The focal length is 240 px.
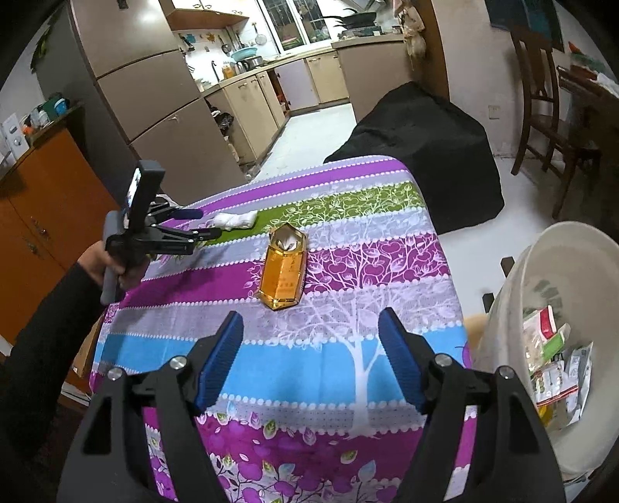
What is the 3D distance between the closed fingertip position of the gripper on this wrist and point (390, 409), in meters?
0.119

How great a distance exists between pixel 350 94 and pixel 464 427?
5.470 ft

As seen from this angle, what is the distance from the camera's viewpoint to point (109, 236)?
8.84 inches

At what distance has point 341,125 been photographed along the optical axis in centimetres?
204.3

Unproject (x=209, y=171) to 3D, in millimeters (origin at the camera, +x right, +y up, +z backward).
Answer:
(-546, 447, -1120)

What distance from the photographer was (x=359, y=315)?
0.228 meters

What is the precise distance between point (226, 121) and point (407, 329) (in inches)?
68.66

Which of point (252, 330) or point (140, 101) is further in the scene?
point (140, 101)

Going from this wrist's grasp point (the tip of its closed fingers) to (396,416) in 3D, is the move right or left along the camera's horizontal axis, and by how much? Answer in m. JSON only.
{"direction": "right", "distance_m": 0.070}

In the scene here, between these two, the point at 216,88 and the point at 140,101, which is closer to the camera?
the point at 140,101

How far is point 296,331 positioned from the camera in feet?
0.784

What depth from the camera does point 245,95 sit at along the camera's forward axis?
1575 millimetres

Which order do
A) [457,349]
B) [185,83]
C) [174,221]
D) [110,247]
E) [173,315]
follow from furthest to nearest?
[185,83] → [174,221] → [173,315] → [110,247] → [457,349]

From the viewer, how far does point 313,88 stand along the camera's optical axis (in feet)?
8.019

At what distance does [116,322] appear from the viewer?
0.343m

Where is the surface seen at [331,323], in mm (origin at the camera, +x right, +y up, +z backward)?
(20, -69, -233)

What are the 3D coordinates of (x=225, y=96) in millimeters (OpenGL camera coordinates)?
(-611, 1128, -1324)

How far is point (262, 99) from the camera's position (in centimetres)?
190.1

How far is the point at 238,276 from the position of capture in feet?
1.037

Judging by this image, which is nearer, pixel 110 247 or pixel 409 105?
pixel 110 247

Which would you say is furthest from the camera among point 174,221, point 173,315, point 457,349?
point 174,221

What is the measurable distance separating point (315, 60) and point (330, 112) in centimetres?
72.8

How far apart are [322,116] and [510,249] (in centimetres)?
244.7

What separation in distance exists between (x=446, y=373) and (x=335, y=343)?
15.8 centimetres

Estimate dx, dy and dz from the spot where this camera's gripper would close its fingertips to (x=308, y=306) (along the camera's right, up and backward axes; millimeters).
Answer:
(-5, -19, -125)

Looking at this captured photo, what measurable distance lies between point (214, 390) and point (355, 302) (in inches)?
7.28

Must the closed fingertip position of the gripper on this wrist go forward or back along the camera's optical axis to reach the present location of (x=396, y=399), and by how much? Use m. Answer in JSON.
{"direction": "forward", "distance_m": 0.035}
